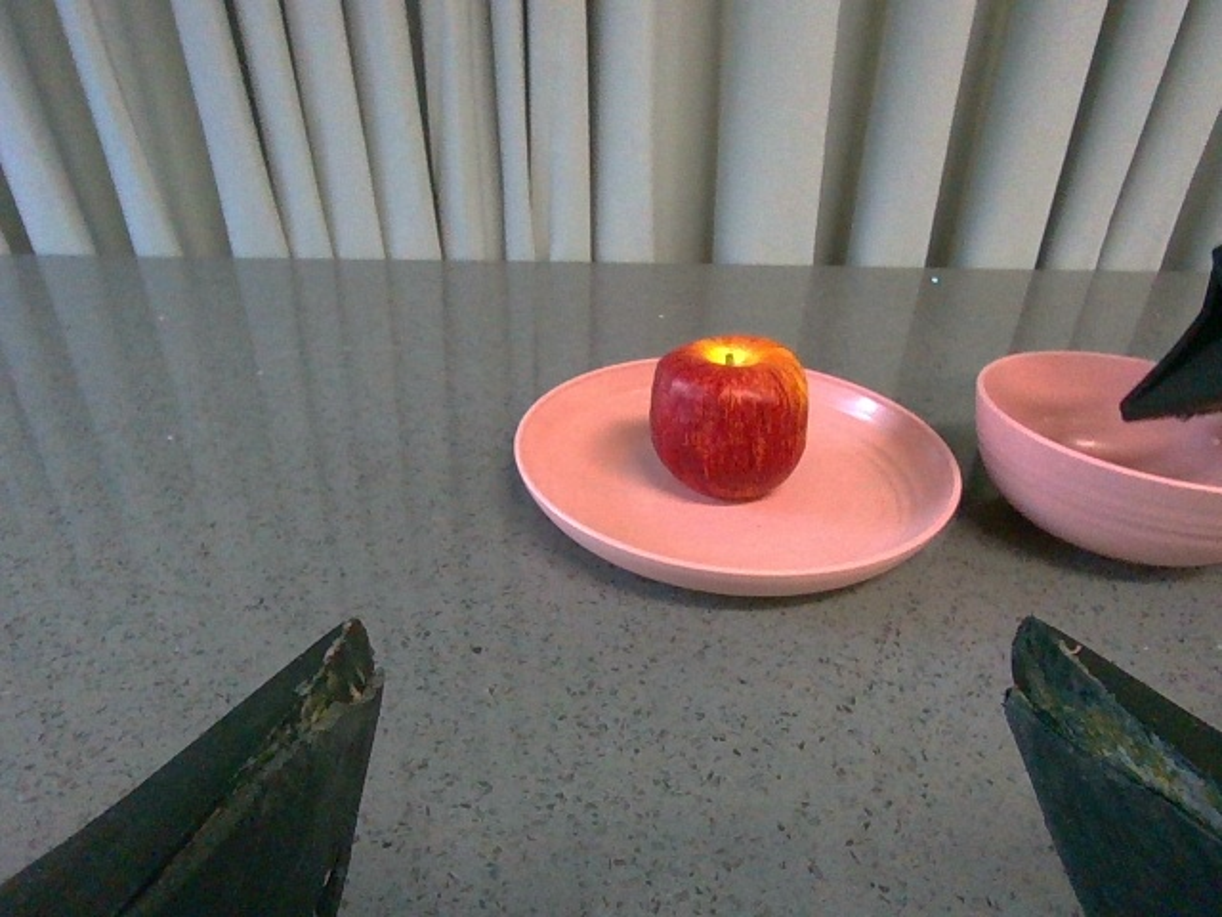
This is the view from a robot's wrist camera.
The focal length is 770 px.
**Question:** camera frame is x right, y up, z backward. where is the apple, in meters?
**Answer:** (0.047, 0.029, -0.307)

